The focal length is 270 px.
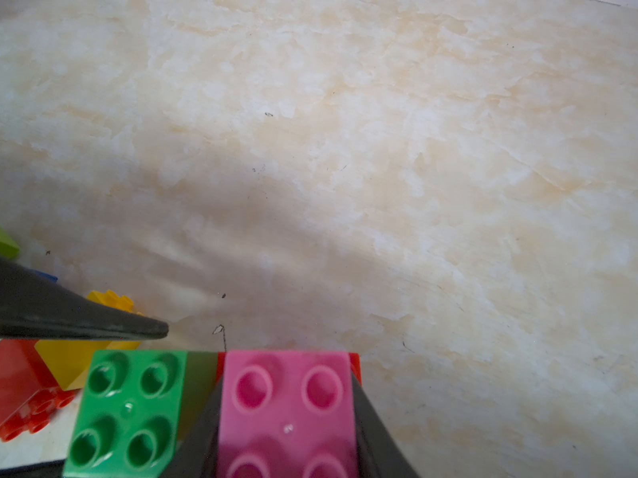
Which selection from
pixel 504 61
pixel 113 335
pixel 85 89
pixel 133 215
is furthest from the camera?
pixel 504 61

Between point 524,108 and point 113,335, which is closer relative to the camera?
point 113,335

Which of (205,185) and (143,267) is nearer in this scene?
(143,267)

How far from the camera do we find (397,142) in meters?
0.244

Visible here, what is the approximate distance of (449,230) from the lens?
21.8 centimetres

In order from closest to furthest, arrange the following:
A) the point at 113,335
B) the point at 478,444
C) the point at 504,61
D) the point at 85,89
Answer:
1. the point at 113,335
2. the point at 478,444
3. the point at 85,89
4. the point at 504,61

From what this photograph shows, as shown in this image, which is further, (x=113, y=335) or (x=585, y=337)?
(x=585, y=337)

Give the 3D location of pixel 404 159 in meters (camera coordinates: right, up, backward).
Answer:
(0.072, 0.064, -0.238)

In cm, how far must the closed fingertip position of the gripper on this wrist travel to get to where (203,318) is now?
10.6

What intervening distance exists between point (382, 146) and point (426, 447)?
203 mm

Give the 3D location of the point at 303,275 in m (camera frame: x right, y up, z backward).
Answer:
(-0.012, -0.024, -0.194)

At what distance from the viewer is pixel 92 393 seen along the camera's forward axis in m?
0.075

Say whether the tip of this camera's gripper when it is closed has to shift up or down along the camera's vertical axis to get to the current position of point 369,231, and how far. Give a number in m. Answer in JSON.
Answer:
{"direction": "up", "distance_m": 0.054}

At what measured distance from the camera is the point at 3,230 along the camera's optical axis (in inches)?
6.76

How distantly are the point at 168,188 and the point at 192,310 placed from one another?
0.318 feet

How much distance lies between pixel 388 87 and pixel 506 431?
0.264 meters

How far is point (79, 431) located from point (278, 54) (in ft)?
1.009

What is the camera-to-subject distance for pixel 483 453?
17.0 cm

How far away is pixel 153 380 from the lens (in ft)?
0.265

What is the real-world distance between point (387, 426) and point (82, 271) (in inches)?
8.97

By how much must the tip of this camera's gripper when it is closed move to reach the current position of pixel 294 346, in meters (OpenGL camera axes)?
(-0.006, -0.018, -0.081)

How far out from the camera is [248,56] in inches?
10.51

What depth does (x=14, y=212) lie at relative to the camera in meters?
0.187

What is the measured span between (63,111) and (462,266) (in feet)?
1.212

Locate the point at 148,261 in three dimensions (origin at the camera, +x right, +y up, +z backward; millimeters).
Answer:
(-127, -15, -186)

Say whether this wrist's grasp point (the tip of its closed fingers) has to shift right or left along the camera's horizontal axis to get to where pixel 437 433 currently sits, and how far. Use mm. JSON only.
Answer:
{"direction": "right", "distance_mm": 79}

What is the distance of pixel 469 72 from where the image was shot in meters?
0.283
